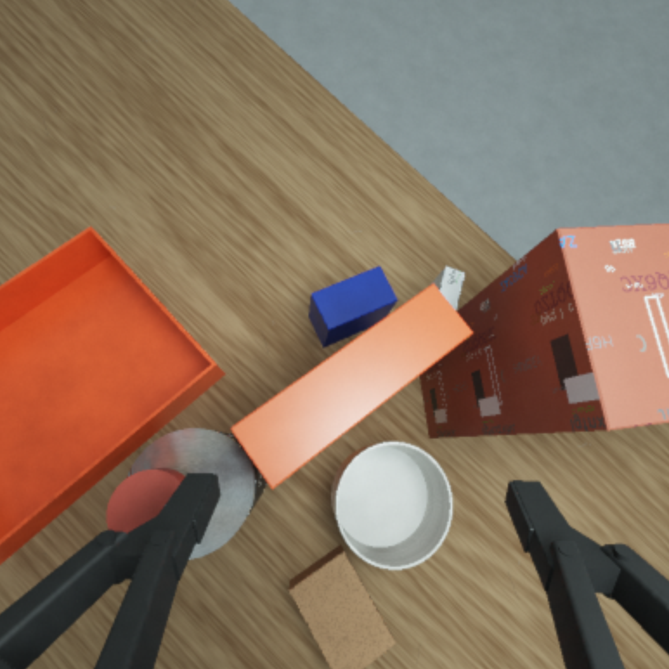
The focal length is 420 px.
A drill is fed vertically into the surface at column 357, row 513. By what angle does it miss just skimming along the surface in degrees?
90
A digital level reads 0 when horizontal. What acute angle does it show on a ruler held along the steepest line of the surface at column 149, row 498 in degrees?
0
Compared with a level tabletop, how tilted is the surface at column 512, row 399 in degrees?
90
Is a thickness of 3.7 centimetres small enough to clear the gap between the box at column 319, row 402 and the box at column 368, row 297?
No.
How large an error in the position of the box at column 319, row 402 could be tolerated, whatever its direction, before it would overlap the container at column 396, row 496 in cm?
2.6
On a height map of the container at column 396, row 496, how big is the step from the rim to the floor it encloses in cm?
5.6
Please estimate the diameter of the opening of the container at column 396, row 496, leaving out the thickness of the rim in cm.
8.9
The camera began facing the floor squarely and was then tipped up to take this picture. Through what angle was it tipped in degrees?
16
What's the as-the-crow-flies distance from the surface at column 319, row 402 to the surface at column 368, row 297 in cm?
15.5
